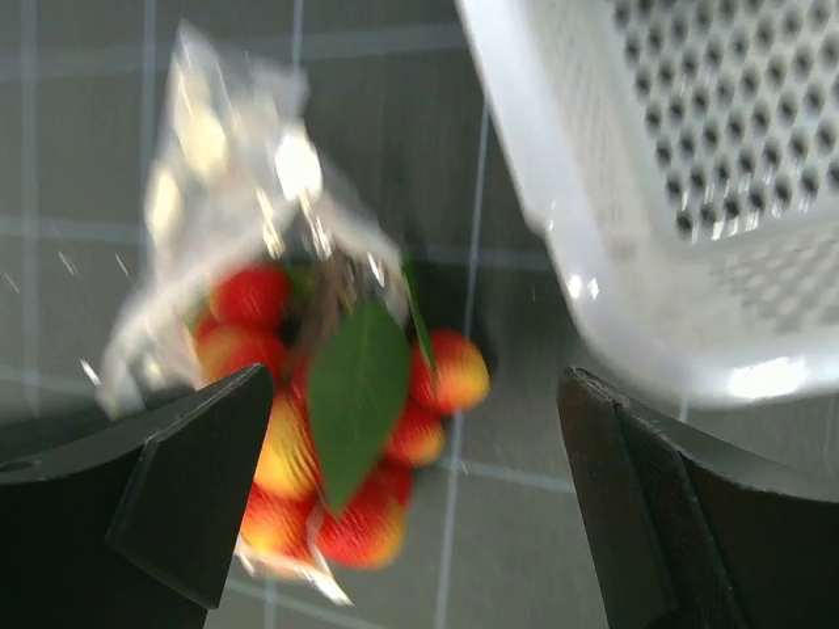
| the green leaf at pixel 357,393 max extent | 9 centimeters |
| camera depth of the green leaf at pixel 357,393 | 20 centimeters |
